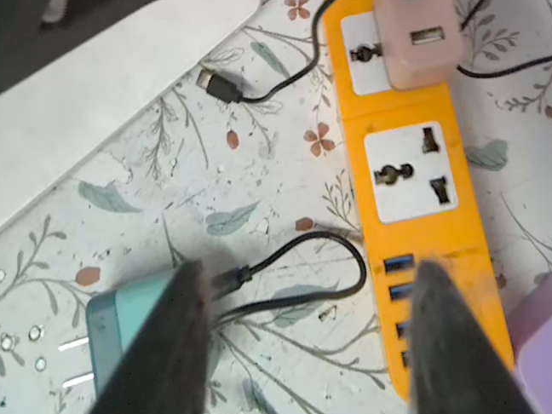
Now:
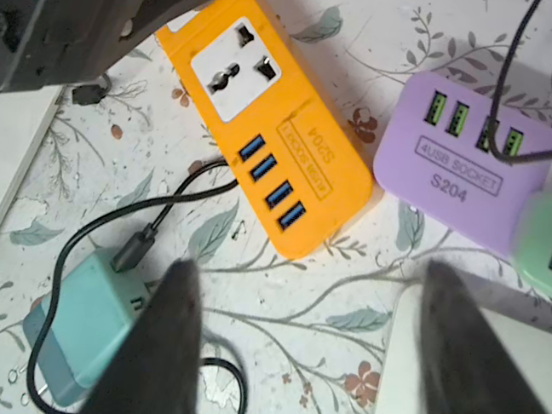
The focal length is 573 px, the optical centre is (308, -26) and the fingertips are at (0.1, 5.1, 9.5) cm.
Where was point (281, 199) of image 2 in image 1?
[408, 330]
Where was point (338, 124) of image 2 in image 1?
[497, 289]
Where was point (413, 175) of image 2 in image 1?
out of view
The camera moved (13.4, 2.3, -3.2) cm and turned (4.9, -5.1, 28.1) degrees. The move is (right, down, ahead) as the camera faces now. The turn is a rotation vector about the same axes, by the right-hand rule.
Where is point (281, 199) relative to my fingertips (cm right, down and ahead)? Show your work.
In image 1: (408, 330)
Lens distortion: small
Without the rotation = (408, 330) rotated by (-4.9, 5.1, -28.1) degrees = (651, 301)
Disparity in x = 651 - 281 = 370 px
Pixels from centre = 651 - 308 = 343 px
Depth = (focal length * move right - pixels from centre * move ahead) / disparity = (573 * 13.4 - 343 * (-3.2)) / 370 = (7678.2 - (-1097.6)) / 370 = 8775.8 / 370 = 23.7 cm
Right of the camera ≈ -1.1 cm
Down from the camera ≈ 8.7 cm
Offset = (right, down, depth) - fingertips = (-1.1, 8.7, 23.7) - (0.1, 5.1, 9.5) = (-1.2, 3.6, 14.2) cm
Would closing now pinch that exact spot? no
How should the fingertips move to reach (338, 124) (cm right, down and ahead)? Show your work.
In image 1: (497, 289)
Lens distortion: small
Without the rotation = (497, 289) rotated by (-4.9, 5.1, -28.1) degrees = (716, 217)
Disparity in x = 716 - 338 = 378 px
Pixels from centre = 716 - 308 = 408 px
Depth = (focal length * move right - pixels from centre * move ahead) / disparity = (573 * 13.4 - 408 * (-3.2)) / 378 = (7678.2 - (-1305.6)) / 378 = 8983.8 / 378 = 23.8 cm
Right of the camera ≈ 1.2 cm
Down from the camera ≈ 5.8 cm
Offset = (right, down, depth) - fingertips = (1.2, 5.8, 23.8) - (0.1, 5.1, 9.5) = (1.1, 0.7, 14.3) cm
Would closing now pinch that exact spot? no
